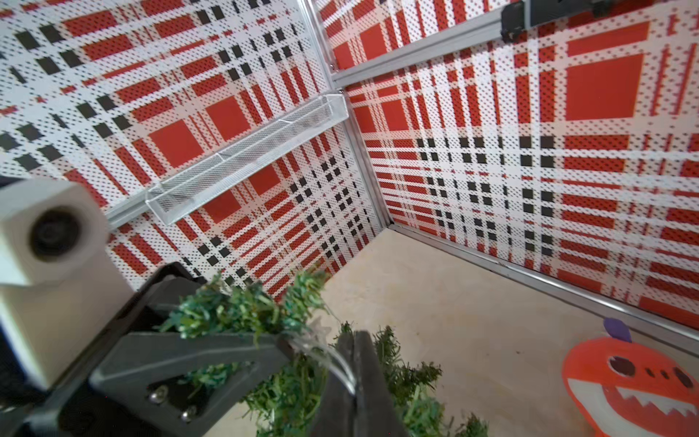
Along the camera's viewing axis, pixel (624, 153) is 33.2 centimeters out.
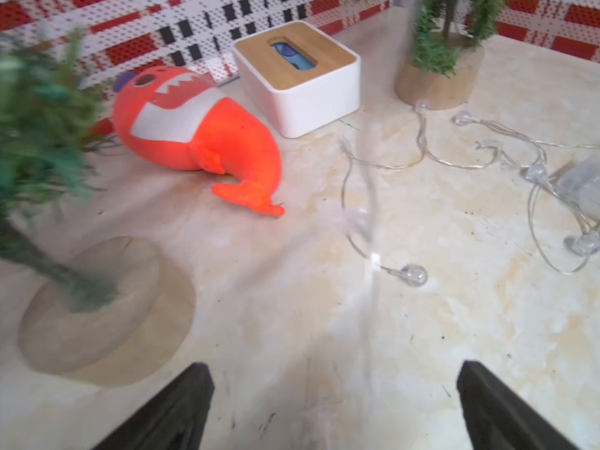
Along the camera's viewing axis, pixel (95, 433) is 20.8 centimeters out.
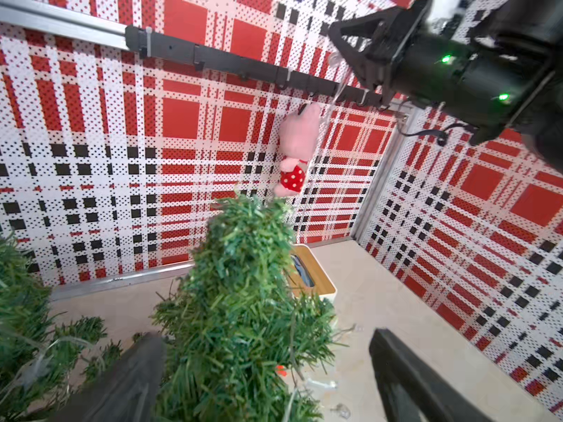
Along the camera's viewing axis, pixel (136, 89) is 39.0 centimeters out.
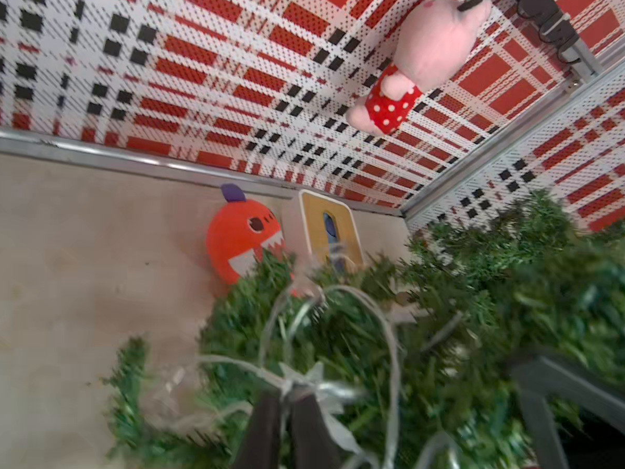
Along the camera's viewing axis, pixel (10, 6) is 31.5 centimeters out.
